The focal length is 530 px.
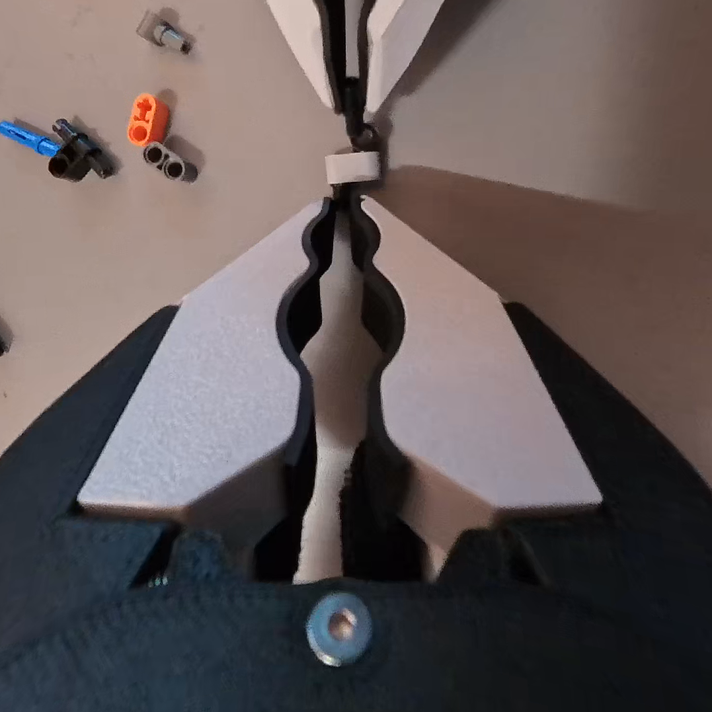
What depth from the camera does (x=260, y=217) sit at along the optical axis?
0.15 m

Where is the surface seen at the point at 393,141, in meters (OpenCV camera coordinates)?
(0.010, -0.062, 0.143)

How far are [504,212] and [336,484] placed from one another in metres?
0.09

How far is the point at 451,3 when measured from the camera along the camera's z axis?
5.25 inches

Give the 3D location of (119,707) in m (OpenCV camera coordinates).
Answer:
(-0.020, 0.028, 0.050)

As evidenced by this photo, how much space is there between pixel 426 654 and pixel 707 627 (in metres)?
0.03

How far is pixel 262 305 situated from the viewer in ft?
0.31

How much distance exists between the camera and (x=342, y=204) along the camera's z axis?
146 mm

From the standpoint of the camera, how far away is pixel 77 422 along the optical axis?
0.248 feet

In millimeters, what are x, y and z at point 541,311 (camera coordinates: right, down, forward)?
(50, -14, 146)

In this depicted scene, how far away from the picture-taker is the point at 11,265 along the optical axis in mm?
171

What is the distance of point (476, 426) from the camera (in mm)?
76

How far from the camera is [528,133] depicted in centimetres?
13.7

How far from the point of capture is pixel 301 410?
3.06 inches
